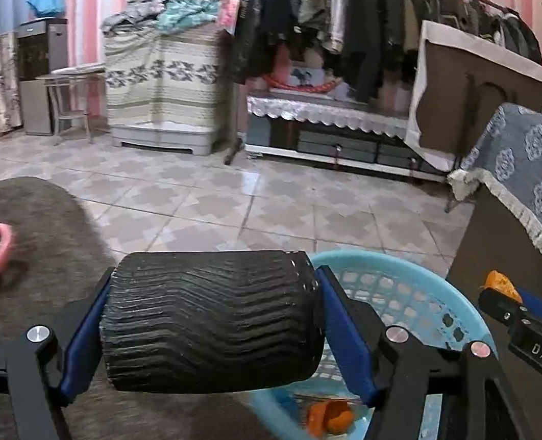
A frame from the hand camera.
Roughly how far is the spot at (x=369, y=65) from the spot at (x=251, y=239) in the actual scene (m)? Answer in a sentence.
I'd say 1.2 m.

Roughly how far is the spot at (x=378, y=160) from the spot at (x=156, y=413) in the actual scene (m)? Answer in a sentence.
I'd say 2.0 m.

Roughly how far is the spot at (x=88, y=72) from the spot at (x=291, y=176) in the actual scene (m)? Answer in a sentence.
I'd say 1.6 m.

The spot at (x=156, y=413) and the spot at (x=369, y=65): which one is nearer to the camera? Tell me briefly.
The spot at (x=156, y=413), I think.

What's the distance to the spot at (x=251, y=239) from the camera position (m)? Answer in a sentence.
That's 1.3 m.

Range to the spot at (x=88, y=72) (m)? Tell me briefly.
Maybe 1.7 m.

